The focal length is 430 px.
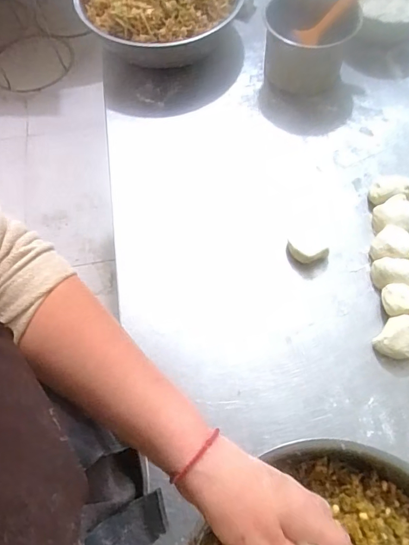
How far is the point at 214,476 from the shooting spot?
0.269 meters

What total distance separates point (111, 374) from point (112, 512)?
8.6 cm

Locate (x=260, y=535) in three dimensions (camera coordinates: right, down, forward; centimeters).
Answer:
(3.4, 16.1, 26.7)

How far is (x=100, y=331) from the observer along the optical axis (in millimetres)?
298

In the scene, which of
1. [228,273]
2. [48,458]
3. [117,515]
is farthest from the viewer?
[228,273]

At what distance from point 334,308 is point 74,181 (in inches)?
49.02

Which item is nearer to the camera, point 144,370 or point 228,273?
point 144,370

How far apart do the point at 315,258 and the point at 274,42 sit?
0.357 meters

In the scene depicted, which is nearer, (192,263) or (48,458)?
(48,458)

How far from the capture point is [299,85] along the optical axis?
25.58 inches

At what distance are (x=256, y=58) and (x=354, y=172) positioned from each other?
276 millimetres

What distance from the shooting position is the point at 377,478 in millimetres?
405

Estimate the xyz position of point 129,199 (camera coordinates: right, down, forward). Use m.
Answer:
(-0.118, -0.115, 0.674)

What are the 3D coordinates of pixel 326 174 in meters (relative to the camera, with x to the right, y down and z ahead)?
(0.167, -0.134, 0.589)

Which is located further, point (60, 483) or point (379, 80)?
point (379, 80)

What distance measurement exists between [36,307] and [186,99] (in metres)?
0.481

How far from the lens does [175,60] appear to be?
653mm

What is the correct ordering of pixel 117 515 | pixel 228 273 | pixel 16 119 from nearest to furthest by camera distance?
pixel 117 515, pixel 228 273, pixel 16 119

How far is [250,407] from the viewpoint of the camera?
473 mm

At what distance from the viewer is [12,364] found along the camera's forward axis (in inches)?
8.30

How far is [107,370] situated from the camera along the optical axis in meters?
0.287

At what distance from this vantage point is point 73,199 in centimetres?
150.4

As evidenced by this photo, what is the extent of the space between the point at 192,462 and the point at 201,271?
0.376 meters
